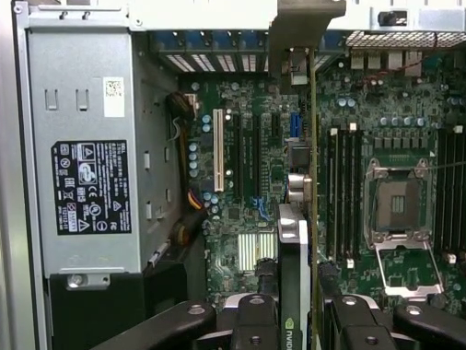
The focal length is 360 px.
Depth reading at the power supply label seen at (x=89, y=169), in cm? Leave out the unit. 24
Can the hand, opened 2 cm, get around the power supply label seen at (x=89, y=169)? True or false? False.
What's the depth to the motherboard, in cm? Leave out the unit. 40
